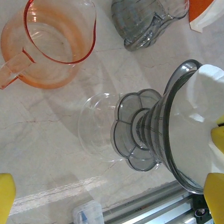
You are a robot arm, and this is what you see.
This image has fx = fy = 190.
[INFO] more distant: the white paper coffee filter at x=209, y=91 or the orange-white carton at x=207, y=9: the orange-white carton
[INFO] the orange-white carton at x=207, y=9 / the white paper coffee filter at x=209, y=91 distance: 35.7 cm
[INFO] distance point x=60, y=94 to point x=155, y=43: 20.7 cm
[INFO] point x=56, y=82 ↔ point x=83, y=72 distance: 5.3 cm
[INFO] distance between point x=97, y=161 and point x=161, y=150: 16.9 cm
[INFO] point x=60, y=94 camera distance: 27.1 cm
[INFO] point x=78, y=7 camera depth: 21.4 cm
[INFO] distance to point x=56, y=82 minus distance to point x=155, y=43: -10.1 cm
